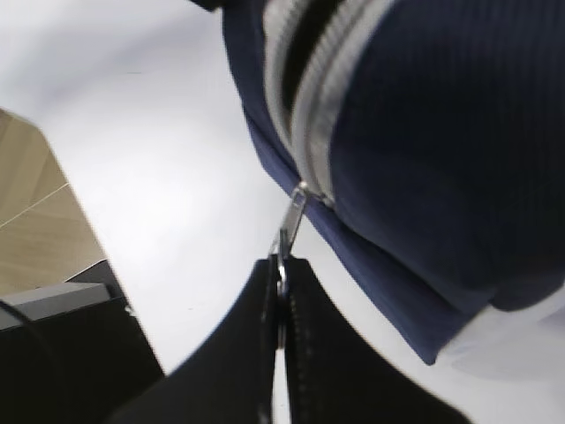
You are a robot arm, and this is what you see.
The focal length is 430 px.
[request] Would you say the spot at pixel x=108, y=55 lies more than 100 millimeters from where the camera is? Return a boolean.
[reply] True
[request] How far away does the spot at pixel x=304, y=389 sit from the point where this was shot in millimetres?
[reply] Close to 63 millimeters.
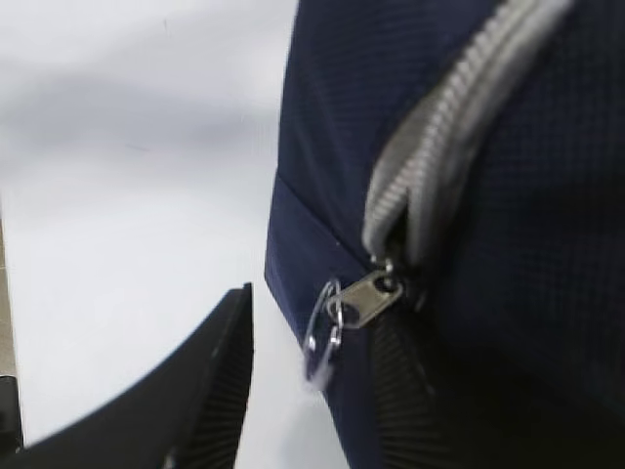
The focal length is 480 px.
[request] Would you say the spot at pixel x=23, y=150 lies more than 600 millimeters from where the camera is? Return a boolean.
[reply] False
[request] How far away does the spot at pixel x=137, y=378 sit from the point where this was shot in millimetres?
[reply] Close to 202 millimeters.
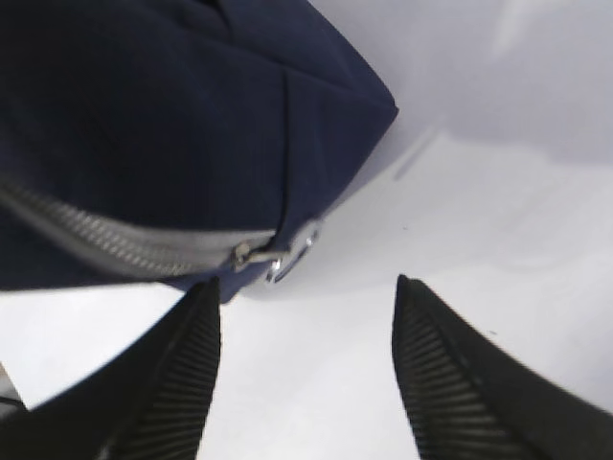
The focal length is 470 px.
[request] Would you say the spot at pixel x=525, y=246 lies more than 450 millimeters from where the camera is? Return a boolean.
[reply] False
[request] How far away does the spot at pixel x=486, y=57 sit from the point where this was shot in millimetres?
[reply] Close to 216 millimeters.
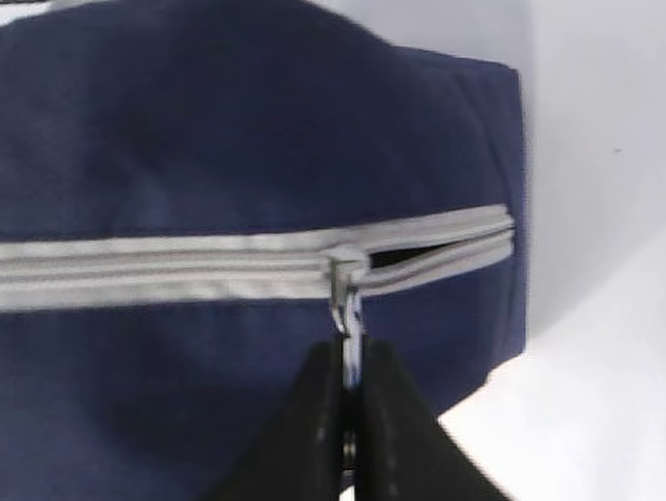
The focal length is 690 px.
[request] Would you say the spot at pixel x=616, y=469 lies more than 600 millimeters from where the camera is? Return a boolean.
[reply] False
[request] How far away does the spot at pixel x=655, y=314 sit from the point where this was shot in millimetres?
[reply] Close to 299 millimeters.
